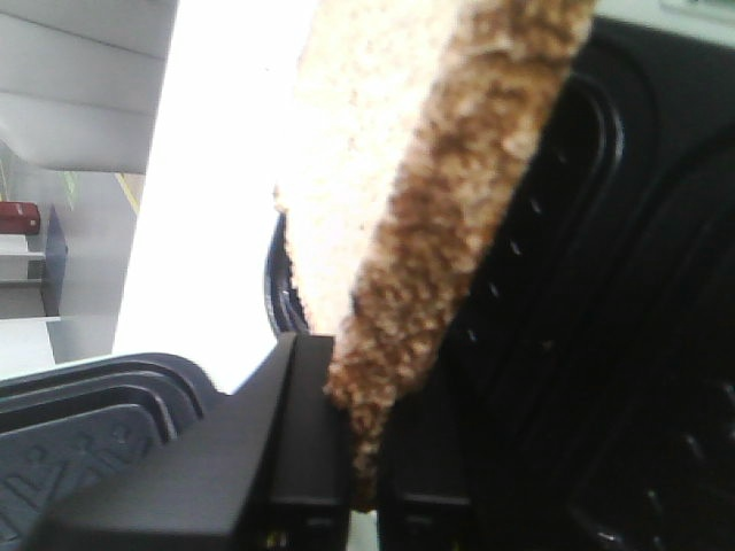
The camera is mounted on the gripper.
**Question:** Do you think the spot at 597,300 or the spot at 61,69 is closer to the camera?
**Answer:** spot at 597,300

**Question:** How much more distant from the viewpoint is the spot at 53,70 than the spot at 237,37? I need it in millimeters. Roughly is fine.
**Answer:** 664

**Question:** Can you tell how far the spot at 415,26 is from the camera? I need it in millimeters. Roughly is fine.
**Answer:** 101

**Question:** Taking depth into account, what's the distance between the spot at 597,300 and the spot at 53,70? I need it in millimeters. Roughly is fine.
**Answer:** 1188

